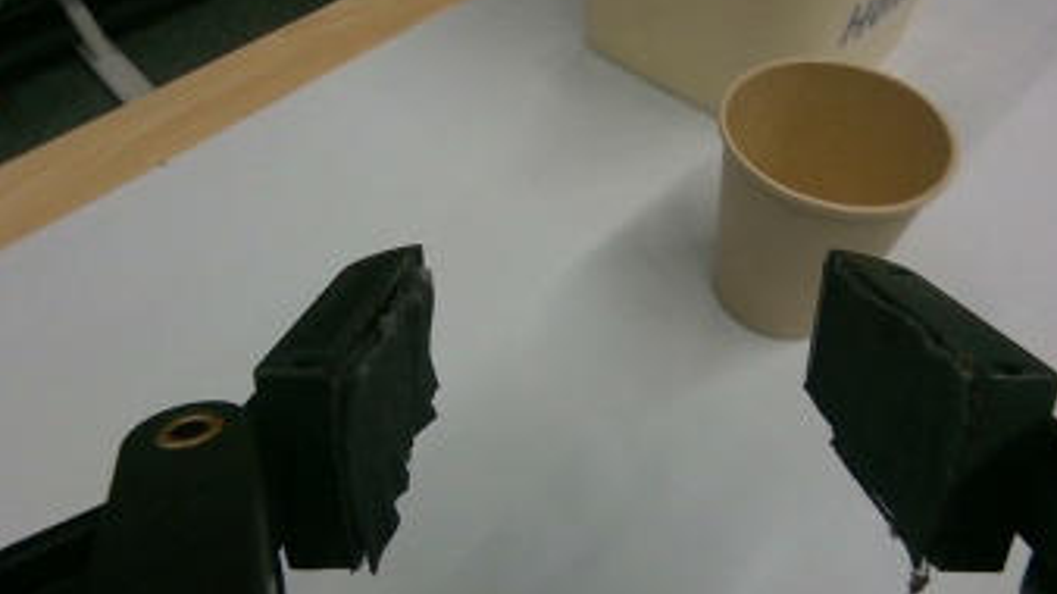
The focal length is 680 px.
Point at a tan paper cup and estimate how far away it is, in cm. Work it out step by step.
Position in the image: (839, 161)
Endpoints: (714, 279), (887, 78)
Span in pixels = √((887 − 714)² + (279 − 78)²) = 265 px
Physical span ≈ 9.2 cm
Distance = focal length × physical span ÷ span in pixels = 680 × 9.2 ÷ 265 = 23.6 cm
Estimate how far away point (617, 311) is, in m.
0.27
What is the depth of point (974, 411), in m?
0.07
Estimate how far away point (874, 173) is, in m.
0.25
